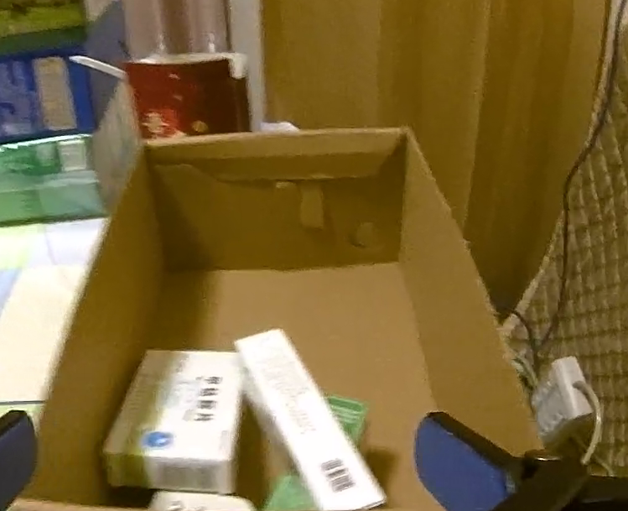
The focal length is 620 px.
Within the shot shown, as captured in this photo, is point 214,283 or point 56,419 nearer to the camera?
point 56,419

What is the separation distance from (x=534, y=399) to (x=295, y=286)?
38.0cm

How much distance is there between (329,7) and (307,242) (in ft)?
1.16

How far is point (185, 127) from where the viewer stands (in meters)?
0.55

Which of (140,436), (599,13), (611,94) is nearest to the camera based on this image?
(140,436)

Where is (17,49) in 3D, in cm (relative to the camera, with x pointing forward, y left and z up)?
(50.4, 26.4, 19.1)

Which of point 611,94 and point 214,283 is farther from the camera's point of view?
point 611,94

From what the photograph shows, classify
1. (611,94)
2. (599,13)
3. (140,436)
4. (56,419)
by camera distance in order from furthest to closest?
(599,13) > (611,94) > (140,436) > (56,419)

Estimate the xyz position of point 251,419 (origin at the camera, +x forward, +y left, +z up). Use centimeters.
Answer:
(38.8, 3.8, -10.4)

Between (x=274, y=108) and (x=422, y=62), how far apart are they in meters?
0.20

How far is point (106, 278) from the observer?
35.6cm

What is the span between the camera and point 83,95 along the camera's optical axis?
54.2 centimetres

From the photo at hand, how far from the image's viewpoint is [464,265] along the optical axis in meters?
0.34

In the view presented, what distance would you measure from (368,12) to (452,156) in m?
0.24

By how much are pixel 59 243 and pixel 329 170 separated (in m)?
0.28

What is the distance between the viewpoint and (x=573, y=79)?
2.735 ft

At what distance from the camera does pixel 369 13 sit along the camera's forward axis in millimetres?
737

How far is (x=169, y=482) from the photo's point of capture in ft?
1.05

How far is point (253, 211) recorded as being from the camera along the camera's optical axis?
504mm

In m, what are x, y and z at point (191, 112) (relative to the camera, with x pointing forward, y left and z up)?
(0.538, 0.106, 0.126)

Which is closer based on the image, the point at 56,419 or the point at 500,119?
the point at 56,419

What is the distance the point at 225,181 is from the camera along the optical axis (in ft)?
1.60

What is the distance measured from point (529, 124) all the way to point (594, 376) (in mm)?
362
